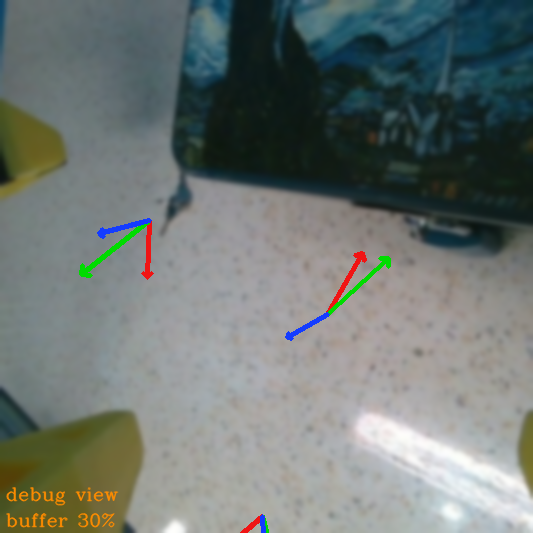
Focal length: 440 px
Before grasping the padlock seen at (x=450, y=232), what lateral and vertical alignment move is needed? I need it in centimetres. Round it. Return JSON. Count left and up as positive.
{"left_cm": -4, "up_cm": 2}
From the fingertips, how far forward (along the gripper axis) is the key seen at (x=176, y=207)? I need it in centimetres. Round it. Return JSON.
{"estimate_cm": 20}
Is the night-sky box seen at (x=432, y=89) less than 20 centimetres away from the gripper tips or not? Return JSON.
{"estimate": true}
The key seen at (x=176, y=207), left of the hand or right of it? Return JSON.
{"estimate": "left"}
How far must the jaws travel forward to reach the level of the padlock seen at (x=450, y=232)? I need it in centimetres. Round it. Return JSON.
{"estimate_cm": 6}
